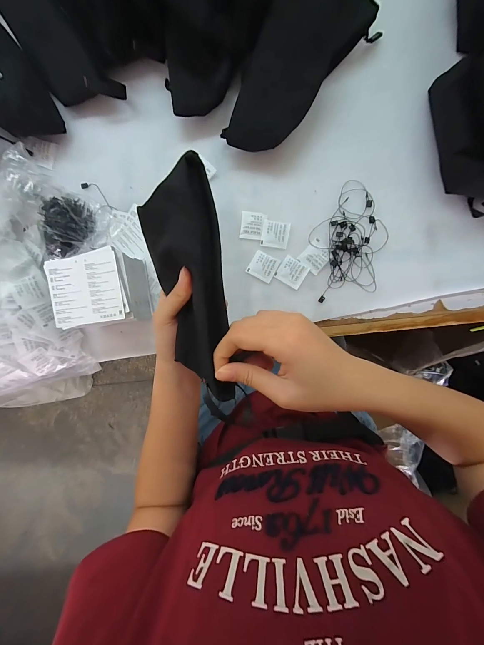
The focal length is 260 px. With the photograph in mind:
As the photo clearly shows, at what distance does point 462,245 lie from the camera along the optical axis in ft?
1.242

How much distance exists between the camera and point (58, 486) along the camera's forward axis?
126.4 cm

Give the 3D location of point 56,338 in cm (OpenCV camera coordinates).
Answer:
(-28.7, 2.5, 39.8)

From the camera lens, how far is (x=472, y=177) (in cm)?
32.1

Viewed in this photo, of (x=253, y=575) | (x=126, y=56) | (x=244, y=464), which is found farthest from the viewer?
(x=126, y=56)

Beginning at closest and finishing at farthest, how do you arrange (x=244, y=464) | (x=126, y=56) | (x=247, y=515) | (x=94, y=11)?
(x=247, y=515) < (x=244, y=464) < (x=94, y=11) < (x=126, y=56)

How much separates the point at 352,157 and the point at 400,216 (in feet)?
0.364

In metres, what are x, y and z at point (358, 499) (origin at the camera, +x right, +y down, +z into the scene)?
(0.100, 0.151, 0.220)

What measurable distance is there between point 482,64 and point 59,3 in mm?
552

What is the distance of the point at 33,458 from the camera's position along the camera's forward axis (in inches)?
50.81

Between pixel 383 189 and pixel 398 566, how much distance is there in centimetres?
42.6

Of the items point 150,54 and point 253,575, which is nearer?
point 253,575

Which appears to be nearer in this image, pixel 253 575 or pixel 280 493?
pixel 253 575

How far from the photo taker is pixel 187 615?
175mm

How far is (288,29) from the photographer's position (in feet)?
0.988

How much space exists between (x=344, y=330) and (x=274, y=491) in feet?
0.841

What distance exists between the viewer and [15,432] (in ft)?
4.188

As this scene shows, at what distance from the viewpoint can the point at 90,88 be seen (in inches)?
14.72

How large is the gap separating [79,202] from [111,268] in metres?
0.167

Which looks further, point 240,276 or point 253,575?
point 240,276

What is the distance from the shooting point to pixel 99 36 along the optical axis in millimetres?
351

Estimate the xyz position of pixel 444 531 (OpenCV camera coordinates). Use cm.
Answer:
(16.2, 16.8, 20.6)

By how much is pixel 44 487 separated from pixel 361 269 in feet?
5.650
